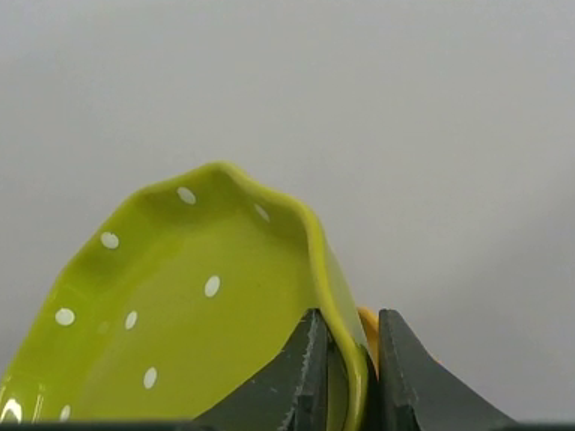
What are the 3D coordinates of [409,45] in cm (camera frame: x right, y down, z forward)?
(7.3, -10.2, 35.0)

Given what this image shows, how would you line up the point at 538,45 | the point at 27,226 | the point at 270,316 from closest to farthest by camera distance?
the point at 270,316
the point at 538,45
the point at 27,226

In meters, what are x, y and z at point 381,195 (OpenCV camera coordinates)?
(0.063, -0.013, 0.389)

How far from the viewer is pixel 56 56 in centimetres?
38.9

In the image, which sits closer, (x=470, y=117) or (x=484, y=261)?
(x=470, y=117)

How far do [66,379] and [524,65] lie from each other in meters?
0.296

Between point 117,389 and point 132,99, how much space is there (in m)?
0.227

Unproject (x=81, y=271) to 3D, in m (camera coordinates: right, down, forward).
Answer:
(-0.081, 0.023, 0.244)

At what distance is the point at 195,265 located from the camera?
0.207m

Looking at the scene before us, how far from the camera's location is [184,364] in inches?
7.52

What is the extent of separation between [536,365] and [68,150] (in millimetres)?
368

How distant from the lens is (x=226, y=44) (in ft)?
1.210

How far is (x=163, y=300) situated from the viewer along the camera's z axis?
0.700ft

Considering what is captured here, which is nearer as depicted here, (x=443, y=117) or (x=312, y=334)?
(x=312, y=334)

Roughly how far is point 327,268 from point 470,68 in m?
0.250

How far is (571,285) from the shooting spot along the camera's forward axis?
390 mm

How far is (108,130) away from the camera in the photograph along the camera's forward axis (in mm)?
403

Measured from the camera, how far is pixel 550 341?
1.345 feet

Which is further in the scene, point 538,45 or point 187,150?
point 187,150

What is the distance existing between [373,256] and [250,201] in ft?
0.760

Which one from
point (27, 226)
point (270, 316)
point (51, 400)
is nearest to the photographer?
point (270, 316)

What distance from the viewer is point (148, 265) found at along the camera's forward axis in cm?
22.8

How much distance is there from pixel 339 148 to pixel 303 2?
0.091 m
